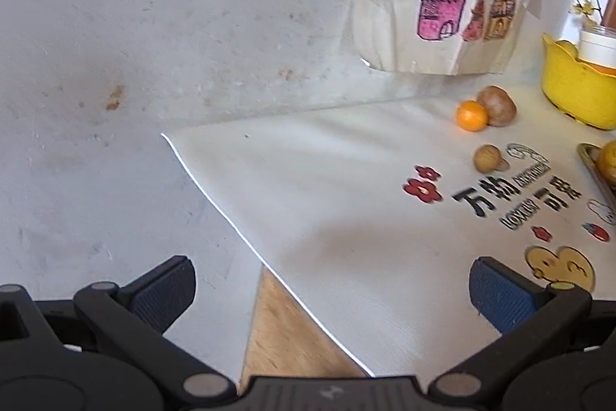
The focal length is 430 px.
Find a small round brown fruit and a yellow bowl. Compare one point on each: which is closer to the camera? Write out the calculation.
Small round brown fruit: pixel (497, 102), depth ≈ 47.9 cm
Yellow bowl: pixel (597, 100), depth ≈ 57.7 cm
Depths: 47.9 < 57.7
Closer: small round brown fruit
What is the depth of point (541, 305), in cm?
9.1
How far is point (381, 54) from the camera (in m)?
0.398
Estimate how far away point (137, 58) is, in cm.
27.0
